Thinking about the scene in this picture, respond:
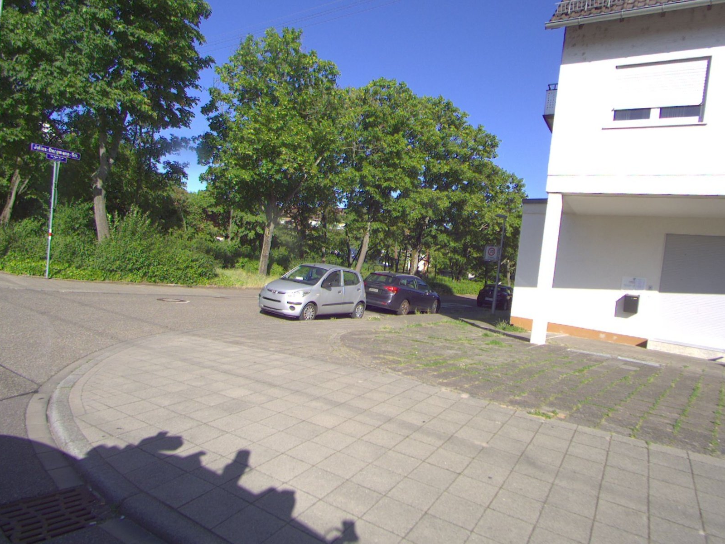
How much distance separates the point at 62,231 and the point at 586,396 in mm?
17362

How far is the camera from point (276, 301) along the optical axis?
38.6 ft

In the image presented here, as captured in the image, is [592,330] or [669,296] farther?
[592,330]

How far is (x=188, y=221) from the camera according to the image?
4232 centimetres

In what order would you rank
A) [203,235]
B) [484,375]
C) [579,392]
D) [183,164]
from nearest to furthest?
1. [579,392]
2. [484,375]
3. [183,164]
4. [203,235]

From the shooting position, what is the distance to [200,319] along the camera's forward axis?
409 inches

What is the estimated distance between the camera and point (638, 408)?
17.3ft

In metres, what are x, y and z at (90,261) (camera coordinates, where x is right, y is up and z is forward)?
(-9.05, 0.33, 15.34)

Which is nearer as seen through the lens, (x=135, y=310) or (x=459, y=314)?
(x=135, y=310)

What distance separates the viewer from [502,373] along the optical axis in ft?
21.8

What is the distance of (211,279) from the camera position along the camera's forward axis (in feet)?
60.7

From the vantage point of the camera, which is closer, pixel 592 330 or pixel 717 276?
pixel 717 276

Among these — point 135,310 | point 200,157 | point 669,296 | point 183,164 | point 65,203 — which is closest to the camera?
point 135,310

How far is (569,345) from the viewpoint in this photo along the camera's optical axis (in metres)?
10.8

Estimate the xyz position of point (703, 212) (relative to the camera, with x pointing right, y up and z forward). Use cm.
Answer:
(801, 134, 1021)

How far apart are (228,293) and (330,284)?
21.9 feet

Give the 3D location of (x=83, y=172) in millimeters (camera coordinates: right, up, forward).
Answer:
(-11811, 4016, 19557)

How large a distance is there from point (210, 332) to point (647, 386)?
759cm

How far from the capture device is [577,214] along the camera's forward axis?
12577mm

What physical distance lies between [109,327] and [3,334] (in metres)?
1.59

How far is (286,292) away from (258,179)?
11.9 meters

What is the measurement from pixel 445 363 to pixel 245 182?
46.8 feet

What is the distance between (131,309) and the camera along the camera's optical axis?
1055 cm
